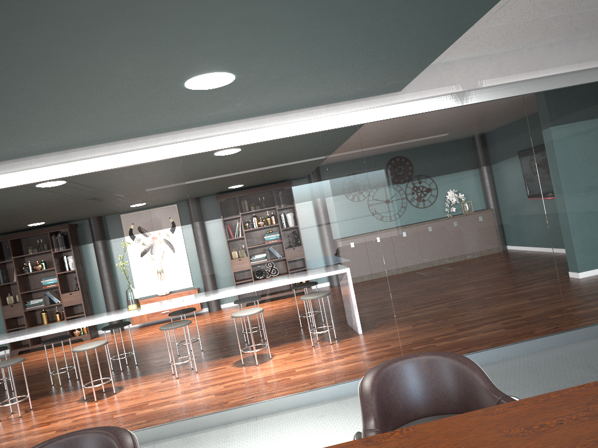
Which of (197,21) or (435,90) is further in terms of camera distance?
(435,90)

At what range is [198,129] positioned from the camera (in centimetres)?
351

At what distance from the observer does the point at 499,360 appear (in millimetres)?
3768

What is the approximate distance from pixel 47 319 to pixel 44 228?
60.9 inches

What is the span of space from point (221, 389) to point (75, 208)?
4.44m

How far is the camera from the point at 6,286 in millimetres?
8810

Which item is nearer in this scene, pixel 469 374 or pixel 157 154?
pixel 469 374

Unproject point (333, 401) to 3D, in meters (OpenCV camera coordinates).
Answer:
(0.24, 1.24, 3.62)

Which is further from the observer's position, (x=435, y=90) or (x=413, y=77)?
(x=435, y=90)

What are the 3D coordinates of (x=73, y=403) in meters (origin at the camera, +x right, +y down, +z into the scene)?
(-2.13, 1.70, 4.88)

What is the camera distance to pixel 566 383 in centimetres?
314

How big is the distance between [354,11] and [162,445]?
2.92m

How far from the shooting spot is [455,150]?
378cm

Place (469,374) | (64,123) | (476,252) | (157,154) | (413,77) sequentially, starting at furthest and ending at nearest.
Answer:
(476,252) > (157,154) > (413,77) > (64,123) > (469,374)

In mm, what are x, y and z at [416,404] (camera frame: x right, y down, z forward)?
(383, 589, 1687)

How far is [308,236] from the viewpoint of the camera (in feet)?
12.0

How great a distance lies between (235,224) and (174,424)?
1.43m

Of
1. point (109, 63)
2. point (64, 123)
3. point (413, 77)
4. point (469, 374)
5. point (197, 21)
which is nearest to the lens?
point (469, 374)

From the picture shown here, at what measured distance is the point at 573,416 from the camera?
1217 millimetres

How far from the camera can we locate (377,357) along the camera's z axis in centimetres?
370

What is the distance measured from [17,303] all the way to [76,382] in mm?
3565

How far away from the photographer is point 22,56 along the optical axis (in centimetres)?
181

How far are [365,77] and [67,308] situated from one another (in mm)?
7524
